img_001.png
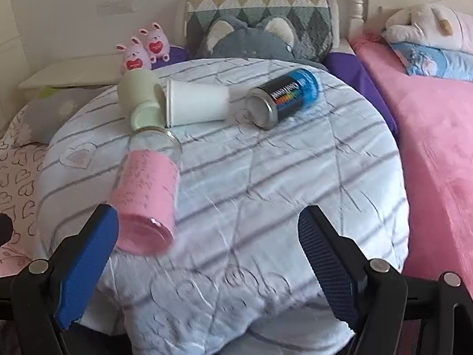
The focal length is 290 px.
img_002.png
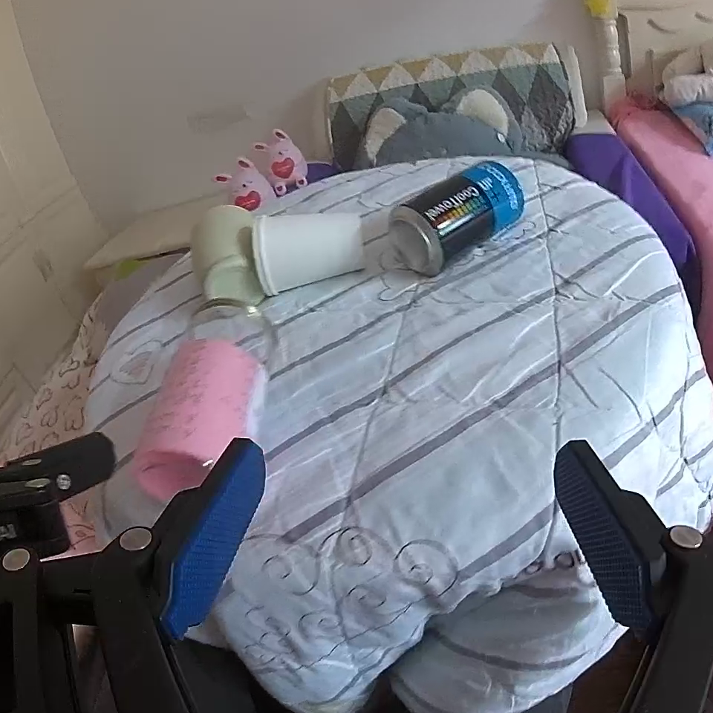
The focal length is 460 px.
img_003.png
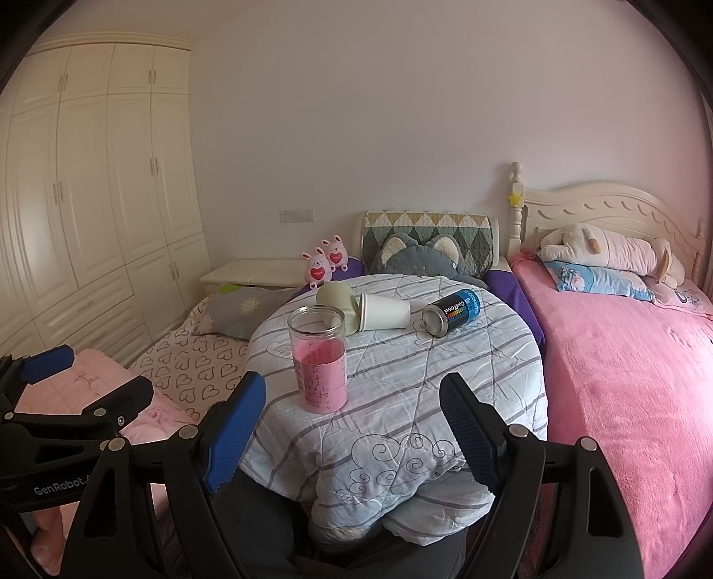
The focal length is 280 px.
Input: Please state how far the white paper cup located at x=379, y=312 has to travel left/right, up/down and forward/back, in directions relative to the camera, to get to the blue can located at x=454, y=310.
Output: Right by 133 mm; up by 3 mm; back by 27 mm.
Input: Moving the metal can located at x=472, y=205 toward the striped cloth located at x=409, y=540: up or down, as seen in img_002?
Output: Down.
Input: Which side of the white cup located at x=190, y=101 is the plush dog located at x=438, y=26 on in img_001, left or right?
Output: Right.
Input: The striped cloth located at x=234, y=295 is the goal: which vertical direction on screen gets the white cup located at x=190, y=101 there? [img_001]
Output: Down.
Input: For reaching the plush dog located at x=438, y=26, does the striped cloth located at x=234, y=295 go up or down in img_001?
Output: Up.
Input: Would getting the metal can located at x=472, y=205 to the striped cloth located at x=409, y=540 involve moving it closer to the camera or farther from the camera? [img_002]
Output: Closer.
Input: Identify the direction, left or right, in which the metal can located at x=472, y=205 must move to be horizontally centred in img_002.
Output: Left.
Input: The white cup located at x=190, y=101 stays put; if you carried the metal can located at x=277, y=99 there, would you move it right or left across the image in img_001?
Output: Left.
